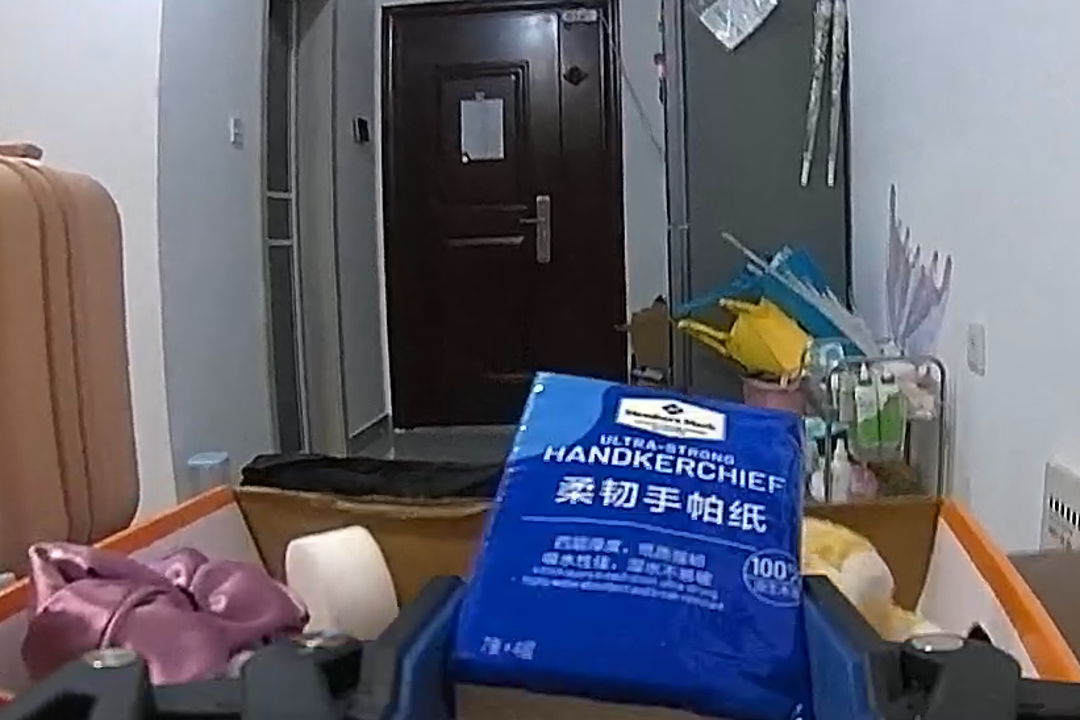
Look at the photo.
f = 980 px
**To crop away whatever lies beyond the blue tissue pack, on the side opposite the white roll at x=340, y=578, which edge of the image would you trim, right or left?**
right

**In a camera frame with z pointing forward, is the z-offset from the white roll to the blue tissue pack negative or positive?**
negative

**If you were aiming the camera, would you swing it left or right to put the white roll dead centre?**
left

**Would the blue tissue pack take up less of the picture if it were relocated to the white roll's position?**
yes

